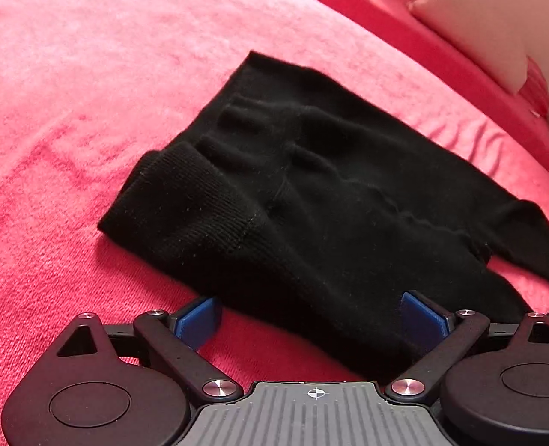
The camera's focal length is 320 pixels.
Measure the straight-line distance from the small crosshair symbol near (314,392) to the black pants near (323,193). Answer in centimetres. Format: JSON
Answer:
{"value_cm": 16.7}
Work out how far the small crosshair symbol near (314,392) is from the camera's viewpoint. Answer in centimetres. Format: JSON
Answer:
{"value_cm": 6.2}
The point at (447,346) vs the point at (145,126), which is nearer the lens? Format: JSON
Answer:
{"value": "point at (447,346)"}
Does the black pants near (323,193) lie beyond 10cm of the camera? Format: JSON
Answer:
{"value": true}
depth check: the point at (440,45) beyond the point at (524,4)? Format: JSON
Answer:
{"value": false}
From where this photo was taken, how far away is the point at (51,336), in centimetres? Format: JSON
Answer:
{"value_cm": 11.4}
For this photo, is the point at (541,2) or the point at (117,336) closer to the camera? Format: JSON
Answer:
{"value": "point at (117,336)"}
